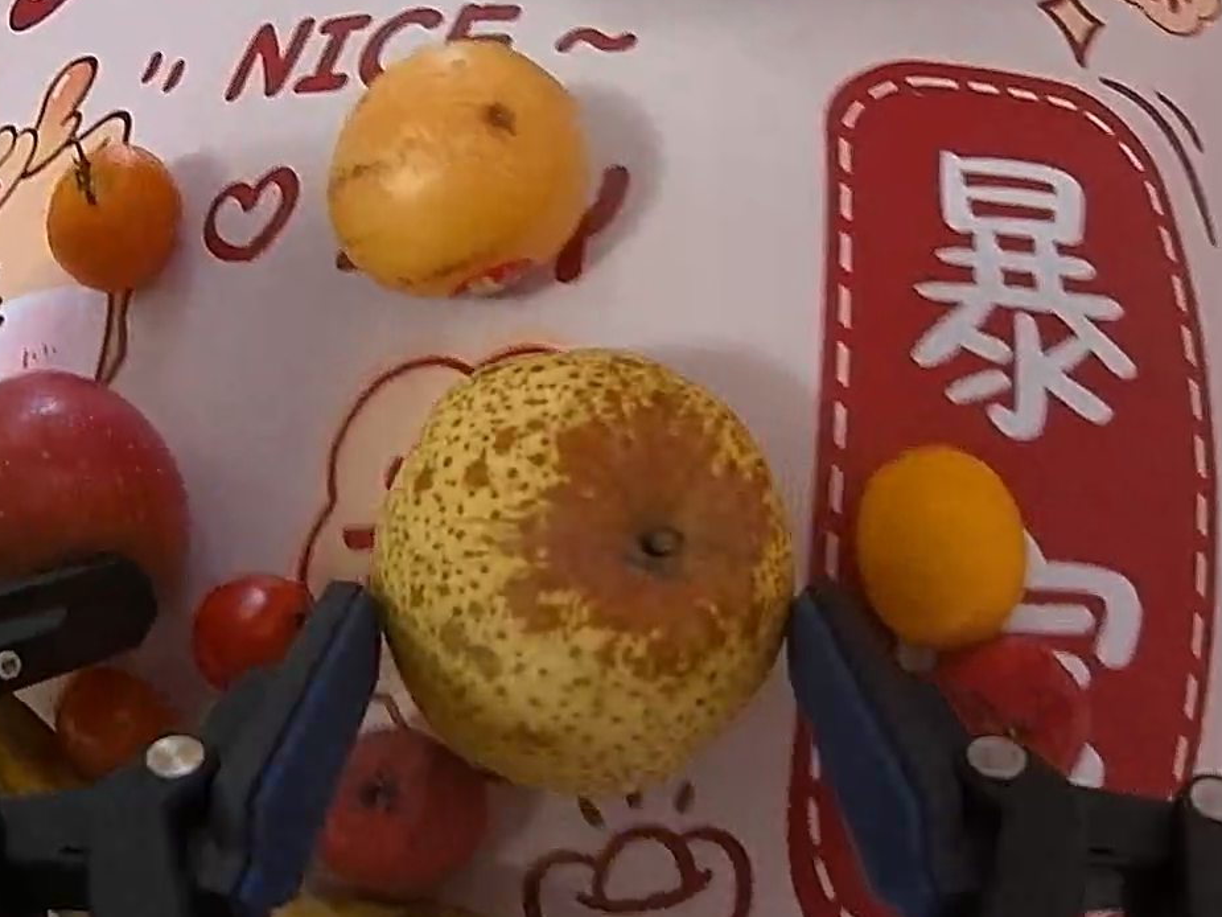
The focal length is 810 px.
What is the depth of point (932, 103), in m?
0.181
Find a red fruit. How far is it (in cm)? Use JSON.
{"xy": [48, 468], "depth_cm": 13.0}
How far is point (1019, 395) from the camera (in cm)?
15.5
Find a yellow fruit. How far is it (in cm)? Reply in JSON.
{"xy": [583, 558], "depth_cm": 10.4}
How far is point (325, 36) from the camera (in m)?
0.222
